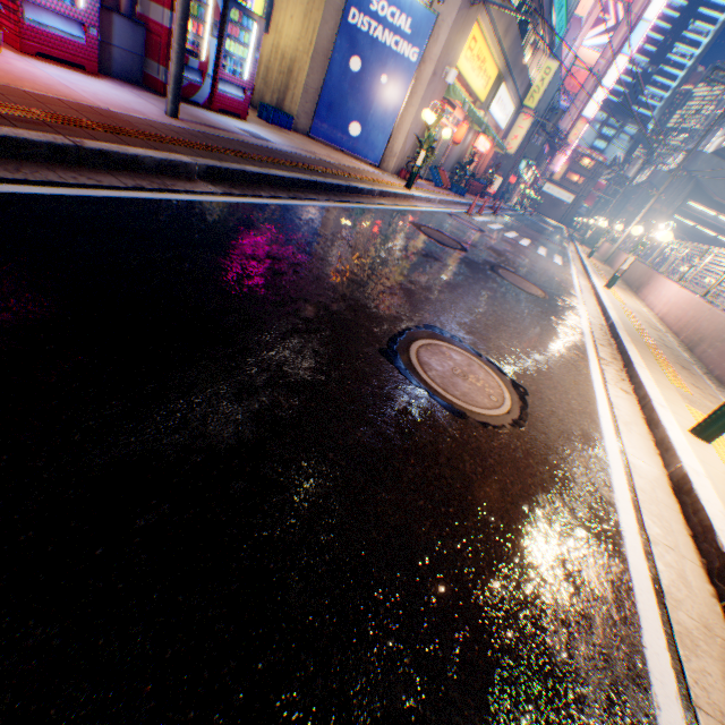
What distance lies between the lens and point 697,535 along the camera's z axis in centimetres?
267

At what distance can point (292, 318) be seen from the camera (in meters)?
2.97

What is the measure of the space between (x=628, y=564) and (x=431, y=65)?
14.4 m

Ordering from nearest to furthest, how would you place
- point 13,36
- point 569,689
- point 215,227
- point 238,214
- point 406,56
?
point 569,689, point 215,227, point 238,214, point 13,36, point 406,56

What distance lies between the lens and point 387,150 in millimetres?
13000

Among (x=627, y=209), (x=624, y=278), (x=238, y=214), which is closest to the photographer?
(x=238, y=214)

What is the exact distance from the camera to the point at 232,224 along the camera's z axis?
13.3 feet

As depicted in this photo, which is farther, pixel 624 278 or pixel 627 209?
pixel 627 209

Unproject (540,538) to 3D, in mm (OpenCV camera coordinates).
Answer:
(1047, 1034, 2127)

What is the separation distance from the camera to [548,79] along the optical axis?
2238cm

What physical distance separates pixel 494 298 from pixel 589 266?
46.1 ft

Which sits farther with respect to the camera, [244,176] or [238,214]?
[244,176]

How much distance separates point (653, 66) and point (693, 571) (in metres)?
119

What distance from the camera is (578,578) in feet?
6.57

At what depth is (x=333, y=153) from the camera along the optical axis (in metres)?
11.7

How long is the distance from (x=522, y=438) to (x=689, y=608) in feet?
4.30

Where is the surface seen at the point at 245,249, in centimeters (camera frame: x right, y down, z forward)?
(-119, -114, 366)

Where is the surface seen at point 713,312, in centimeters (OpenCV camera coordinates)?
(815, -117, 843)

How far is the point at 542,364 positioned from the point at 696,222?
5263 centimetres

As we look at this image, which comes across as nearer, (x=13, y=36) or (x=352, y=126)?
(x=13, y=36)

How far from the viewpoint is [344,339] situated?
10.00ft

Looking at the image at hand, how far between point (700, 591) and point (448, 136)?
38.7 feet

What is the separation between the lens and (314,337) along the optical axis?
288 cm
